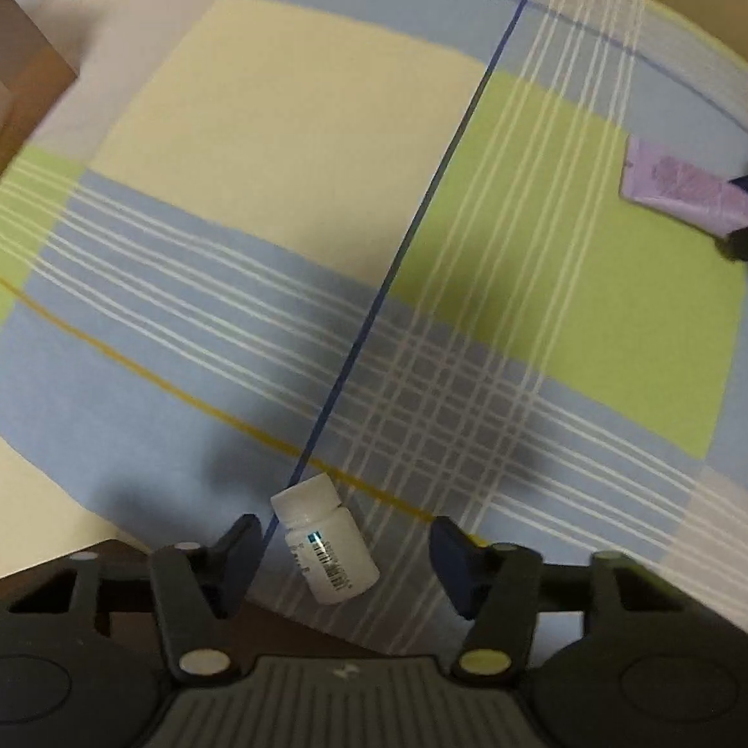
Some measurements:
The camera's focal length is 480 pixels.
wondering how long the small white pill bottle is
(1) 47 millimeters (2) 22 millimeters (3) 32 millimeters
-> 1
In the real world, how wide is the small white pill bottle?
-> 26 millimeters.
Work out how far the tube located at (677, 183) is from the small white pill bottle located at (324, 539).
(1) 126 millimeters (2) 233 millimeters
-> 2
